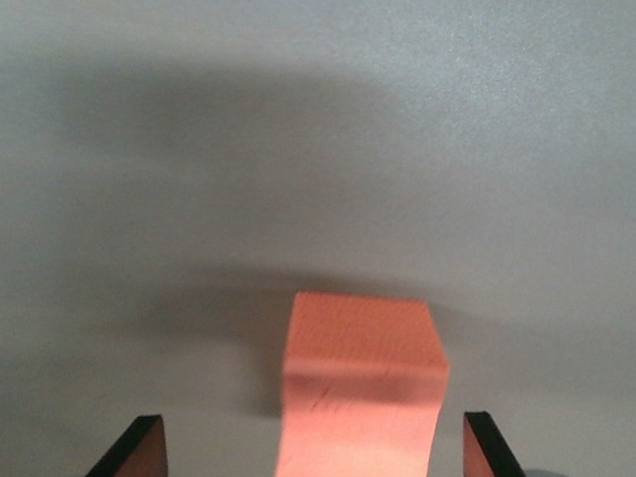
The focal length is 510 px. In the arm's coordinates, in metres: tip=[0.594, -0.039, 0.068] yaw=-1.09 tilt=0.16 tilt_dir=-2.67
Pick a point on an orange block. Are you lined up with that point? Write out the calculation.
Orange block: at (365, 367)
Going straight down, the gripper lands at: (318, 402)
Gap right in the picture ≈ 0.016 m
Gap up in the picture ≈ 0.013 m
Picture right, in the arm's axes = (cos(yaw), sin(yaw)) = (cos(-1.09), sin(-1.09)) = (0.462, -0.887)
Picture up, in the arm's axes = (-sin(yaw), cos(yaw)) = (0.887, 0.462)
Move = gap right · picture right + gap up · picture up = 0.016 · (0.462, -0.887) + 0.013 · (0.887, 0.462) = (0.019, -0.008) m
Goal = tip + move = (0.594, -0.039) + (0.019, -0.008) = (0.613, -0.047) m
Length of the move = √(0.019² + (-0.008)²) = 0.021 m
Lined up (within 0.02 m)? 0.021 ≥ 0.02, so no
